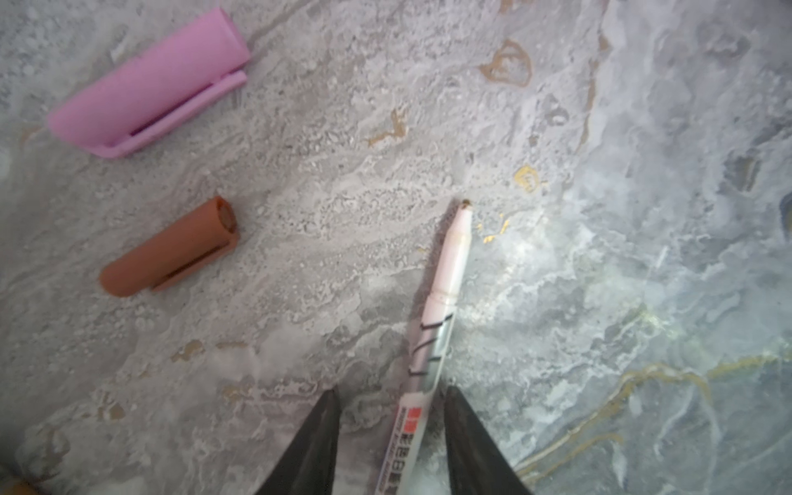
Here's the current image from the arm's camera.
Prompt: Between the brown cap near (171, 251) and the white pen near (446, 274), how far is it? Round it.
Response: Estimated: 3 in.

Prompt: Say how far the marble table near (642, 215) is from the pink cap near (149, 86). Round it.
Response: Estimated: 6 in.

